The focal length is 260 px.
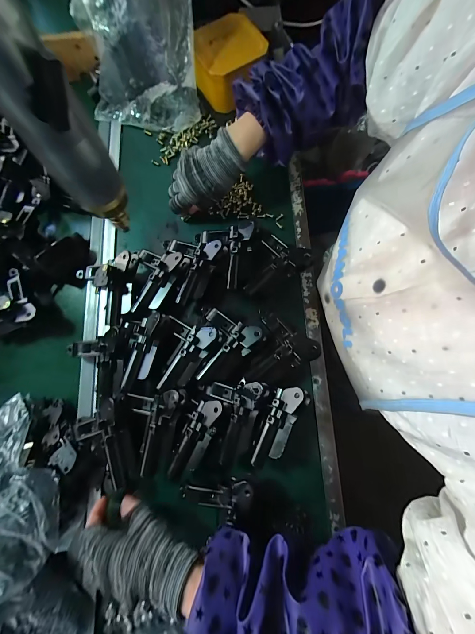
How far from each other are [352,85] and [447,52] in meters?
0.10

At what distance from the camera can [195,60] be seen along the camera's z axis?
365mm

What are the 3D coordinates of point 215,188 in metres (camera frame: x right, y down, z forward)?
(-0.028, -0.170, 0.334)

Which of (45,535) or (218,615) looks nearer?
(218,615)

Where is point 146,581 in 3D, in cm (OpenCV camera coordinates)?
(-7.9, 22.6, 24.3)

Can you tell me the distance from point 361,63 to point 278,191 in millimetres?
165

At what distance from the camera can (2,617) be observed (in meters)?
0.29

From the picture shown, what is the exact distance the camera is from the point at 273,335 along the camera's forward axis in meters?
0.33

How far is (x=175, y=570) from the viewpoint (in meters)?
0.24

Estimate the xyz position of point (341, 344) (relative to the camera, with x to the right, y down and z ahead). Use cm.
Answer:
(11.9, 2.9, 30.6)

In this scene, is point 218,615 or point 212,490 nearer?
point 218,615

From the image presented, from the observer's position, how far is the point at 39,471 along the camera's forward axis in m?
0.30

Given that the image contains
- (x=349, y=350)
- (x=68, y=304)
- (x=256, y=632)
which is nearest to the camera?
(x=256, y=632)

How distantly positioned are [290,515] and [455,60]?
44.8cm

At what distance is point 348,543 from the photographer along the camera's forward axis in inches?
10.20

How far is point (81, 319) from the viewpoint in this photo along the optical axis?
0.38 metres

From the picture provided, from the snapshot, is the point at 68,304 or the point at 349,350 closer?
the point at 349,350

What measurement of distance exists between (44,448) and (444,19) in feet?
1.83

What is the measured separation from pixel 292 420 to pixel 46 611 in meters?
0.33

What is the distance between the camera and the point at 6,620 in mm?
292

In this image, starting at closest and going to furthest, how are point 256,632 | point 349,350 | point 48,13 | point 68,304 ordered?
point 256,632, point 349,350, point 68,304, point 48,13

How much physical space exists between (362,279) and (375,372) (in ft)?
0.29

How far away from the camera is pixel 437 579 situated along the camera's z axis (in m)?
0.19
